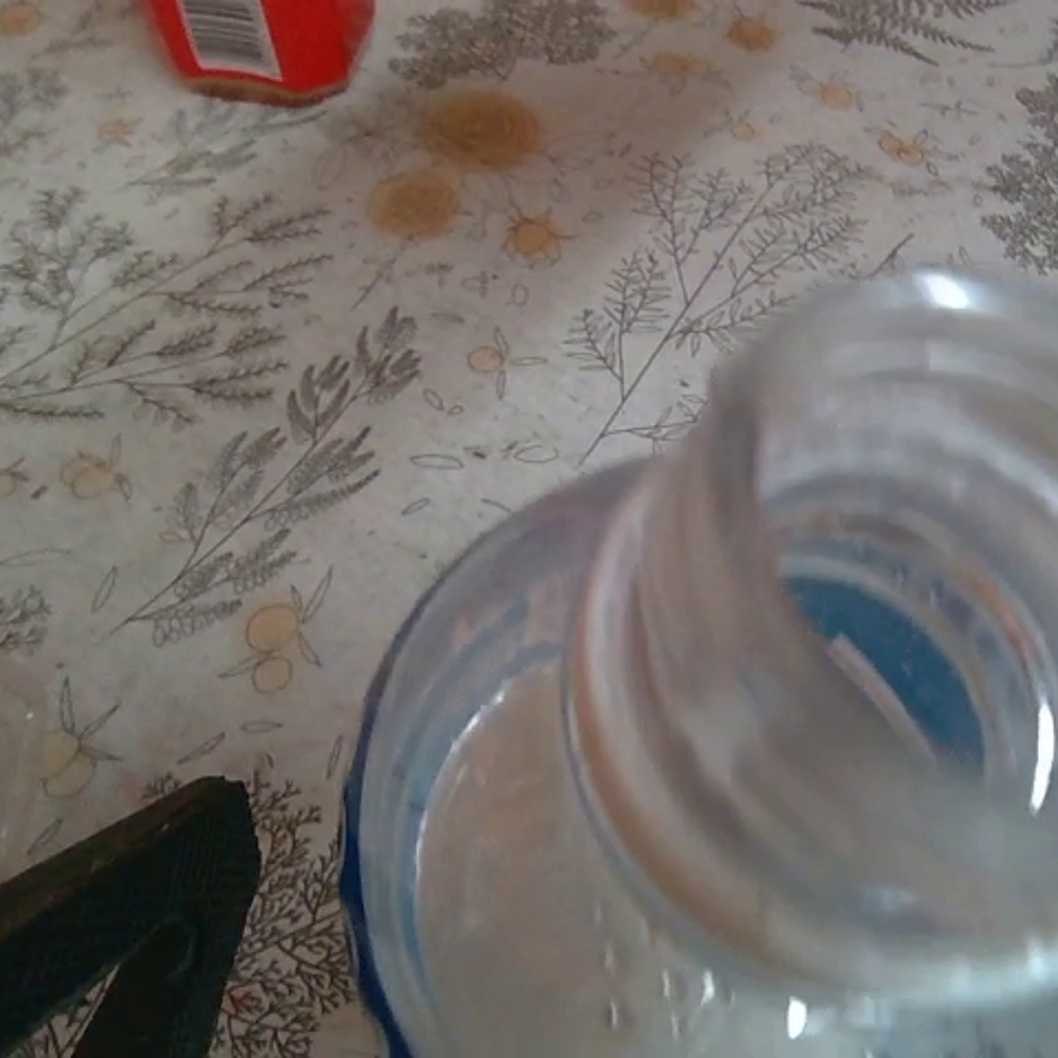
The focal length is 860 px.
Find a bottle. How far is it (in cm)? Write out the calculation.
Location: (287, 54)
Endpoints: (168, 52), (360, 52)
Apparent size = 360 - 168 = 192 px
Physical size ≈ 5.6 cm
Depth = focal length · physical size / apparent size = 860 · 5.6 / 192 = 25.1 cm
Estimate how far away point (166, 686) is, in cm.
18.0
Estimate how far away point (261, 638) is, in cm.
18.8
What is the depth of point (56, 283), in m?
0.232
